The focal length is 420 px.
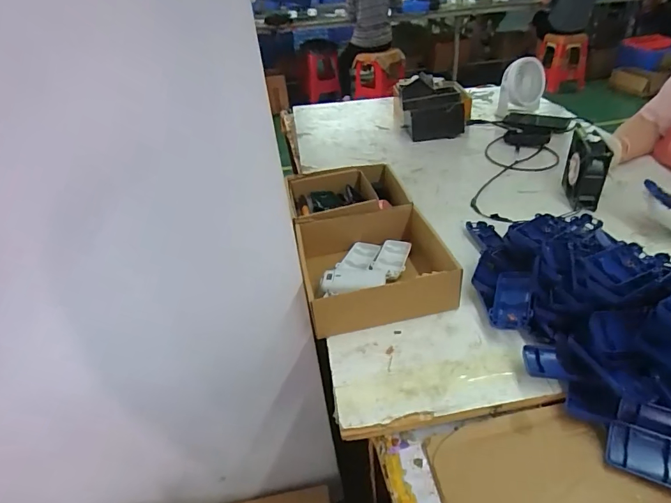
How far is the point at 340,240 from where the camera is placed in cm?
71.2

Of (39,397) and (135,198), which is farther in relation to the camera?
(39,397)

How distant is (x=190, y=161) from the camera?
0.445 meters

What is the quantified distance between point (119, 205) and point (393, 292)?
0.337 metres

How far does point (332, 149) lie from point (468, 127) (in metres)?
0.360

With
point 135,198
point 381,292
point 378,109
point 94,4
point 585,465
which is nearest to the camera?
point 94,4

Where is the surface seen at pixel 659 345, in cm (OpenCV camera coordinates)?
(35.0, 10.1, 43.0)

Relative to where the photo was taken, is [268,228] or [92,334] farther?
[92,334]

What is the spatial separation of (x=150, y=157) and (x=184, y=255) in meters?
0.129

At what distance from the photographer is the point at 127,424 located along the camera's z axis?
0.649m

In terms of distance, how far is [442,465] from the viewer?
434 millimetres

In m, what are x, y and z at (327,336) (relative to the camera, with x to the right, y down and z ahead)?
(-0.009, 0.112, 0.562)

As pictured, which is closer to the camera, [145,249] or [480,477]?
[480,477]

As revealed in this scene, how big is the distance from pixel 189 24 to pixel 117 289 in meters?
0.342

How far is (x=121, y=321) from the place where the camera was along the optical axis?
568 mm

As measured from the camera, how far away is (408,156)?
3.315 ft

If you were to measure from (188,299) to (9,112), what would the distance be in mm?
263

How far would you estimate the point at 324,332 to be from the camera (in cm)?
55.8

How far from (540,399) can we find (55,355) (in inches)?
23.47

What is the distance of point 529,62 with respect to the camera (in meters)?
1.095

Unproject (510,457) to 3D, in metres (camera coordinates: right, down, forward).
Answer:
(0.182, 0.214, 0.426)

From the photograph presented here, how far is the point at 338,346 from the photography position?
0.549 m

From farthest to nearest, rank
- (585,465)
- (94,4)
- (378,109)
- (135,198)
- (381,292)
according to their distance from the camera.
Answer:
1. (378,109)
2. (381,292)
3. (135,198)
4. (585,465)
5. (94,4)
